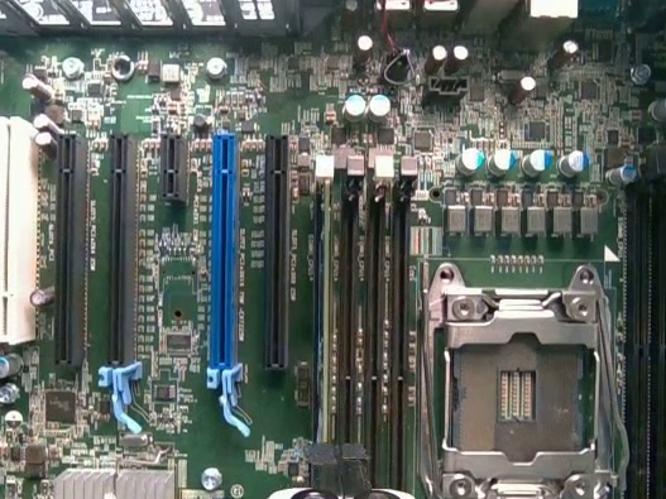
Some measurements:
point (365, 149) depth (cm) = 20
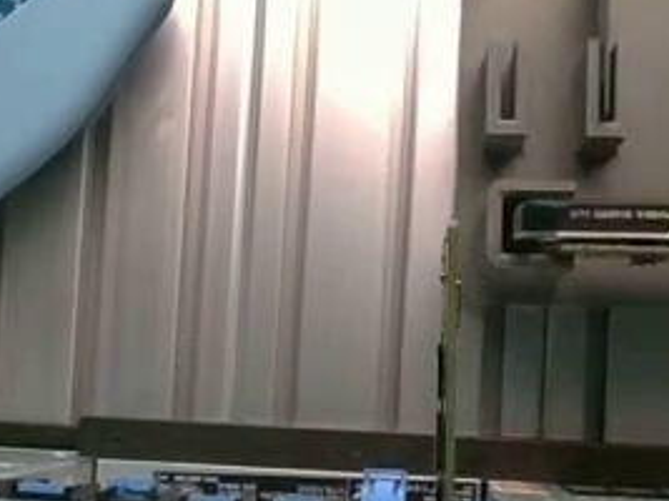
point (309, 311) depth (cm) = 38
